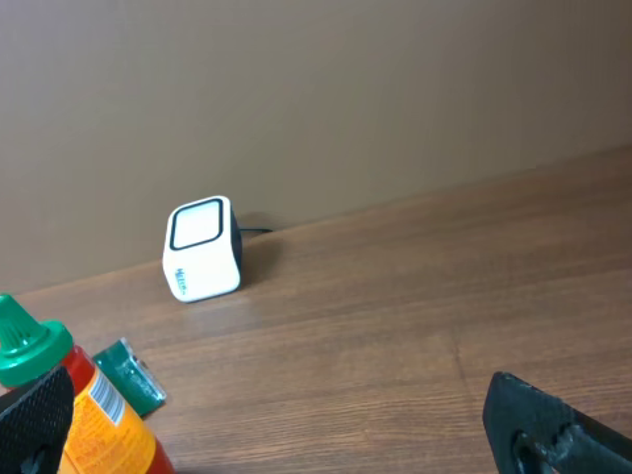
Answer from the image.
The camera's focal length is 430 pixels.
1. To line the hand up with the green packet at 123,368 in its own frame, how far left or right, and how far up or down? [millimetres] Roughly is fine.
left 160, down 231
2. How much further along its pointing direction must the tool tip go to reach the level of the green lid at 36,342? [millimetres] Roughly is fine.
103
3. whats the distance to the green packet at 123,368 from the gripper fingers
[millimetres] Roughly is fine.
386
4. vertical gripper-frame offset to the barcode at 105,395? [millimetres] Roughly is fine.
down 119
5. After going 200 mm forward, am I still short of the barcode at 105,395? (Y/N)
N.
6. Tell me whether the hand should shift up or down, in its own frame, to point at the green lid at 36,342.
down
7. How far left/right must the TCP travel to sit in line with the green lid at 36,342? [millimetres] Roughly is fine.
left 126
